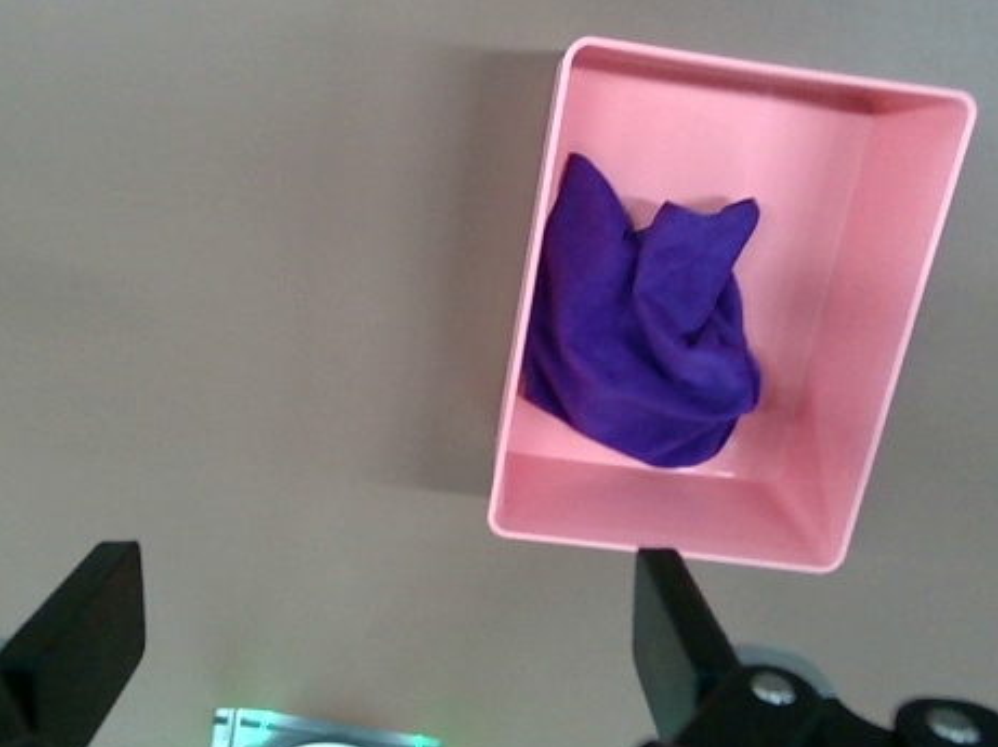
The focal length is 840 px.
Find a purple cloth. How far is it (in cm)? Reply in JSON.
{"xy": [637, 356], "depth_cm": 59.9}
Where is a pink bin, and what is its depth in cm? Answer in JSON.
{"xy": [849, 161], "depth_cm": 59.3}
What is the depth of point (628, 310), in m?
0.592
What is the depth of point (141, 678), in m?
0.709
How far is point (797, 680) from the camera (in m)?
0.105
